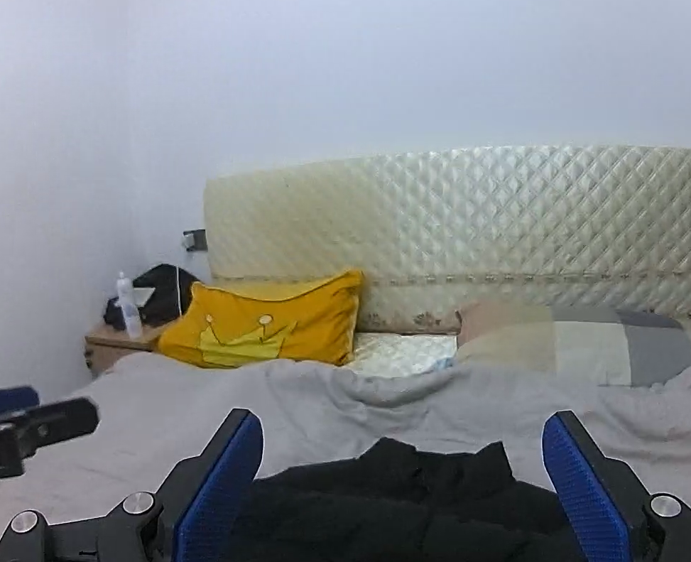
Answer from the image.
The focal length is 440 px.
distance camera to the pale pillow at column 572, row 347	80.3 centimeters.
spatial distance the spot at column 181, row 511 to the spot at column 529, row 436	67.8 centimeters.
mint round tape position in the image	Not visible.
the cream quilted headboard at column 473, row 237 z-depth	112.3 centimeters.
